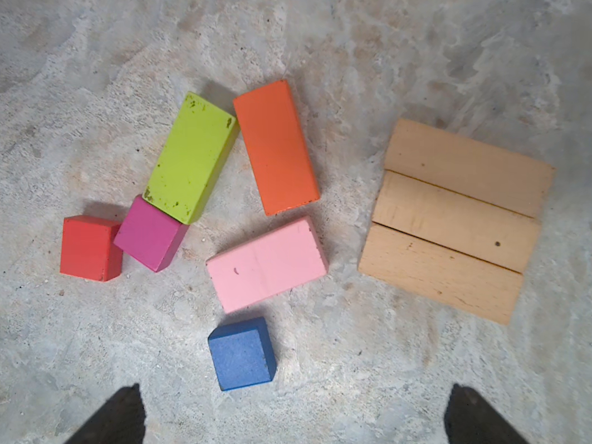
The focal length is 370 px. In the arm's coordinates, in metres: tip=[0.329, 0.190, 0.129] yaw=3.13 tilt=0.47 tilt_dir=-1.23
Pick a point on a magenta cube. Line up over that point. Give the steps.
Magenta cube: pixel (151, 235)
Where the gripper would land: (325, 287)
Offset right in the picture ≈ -0.093 m
Offset up in the picture ≈ 0.027 m
Picture right, in the arm's axes = (cos(yaw), sin(yaw)) = (cos(3.13), sin(3.13)) = (-1.000, 0.012)
Picture up, in the arm's axes = (-sin(yaw), cos(yaw)) = (-0.012, -1.000)
Move = offset right * picture right + offset up * picture up = -0.093 * (-1.000, 0.012) + 0.027 * (-0.012, -1.000) = (0.093, -0.028) m
New position = tip + move = (0.329, 0.190) + (0.093, -0.028) = (0.422, 0.162) m
Length of the move = sqrt(0.093^2 + (-0.028)^2) = 0.097 m
Lined up before the move (within 0.02 m)? 0.097 >= 0.02, so no
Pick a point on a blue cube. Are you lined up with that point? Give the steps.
Blue cube: pixel (240, 344)
Where the gripper would land: (325, 287)
Offset right in the picture ≈ -0.044 m
Offset up in the picture ≈ -0.027 m
Picture right, in the arm's axes = (cos(yaw), sin(yaw)) = (cos(3.13), sin(3.13)) = (-1.000, 0.012)
Picture up, in the arm's axes = (-sin(yaw), cos(yaw)) = (-0.012, -1.000)
Move = offset right * picture right + offset up * picture up = -0.044 * (-1.000, 0.012) + (-0.027) * (-0.012, -1.000) = (0.044, 0.026) m
New position = tip + move = (0.329, 0.190) + (0.044, 0.026) = (0.373, 0.216) m
Length of the move = sqrt(0.044^2 + 0.026^2) = 0.051 m
Lined up (within 0.02 m)? 0.051 >= 0.02, so no
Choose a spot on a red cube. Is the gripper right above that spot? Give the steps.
Red cube: pixel (91, 258)
Where the gripper would land: (325, 287)
Offset right in the picture ≈ -0.130 m
Offset up in the picture ≈ 0.014 m
Picture right, in the arm's axes = (cos(yaw), sin(yaw)) = (cos(3.13), sin(3.13)) = (-1.000, 0.012)
Picture up, in the arm's axes = (-sin(yaw), cos(yaw)) = (-0.012, -1.000)
Move = offset right * picture right + offset up * picture up = -0.130 * (-1.000, 0.012) + 0.014 * (-0.012, -1.000) = (0.130, -0.016) m
New position = tip + move = (0.329, 0.190) + (0.130, -0.016) = (0.459, 0.174) m
Length of the move = sqrt(0.130^2 + (-0.016)^2) = 0.131 m
Lined up (within 0.02 m)? 0.131 >= 0.02, so no
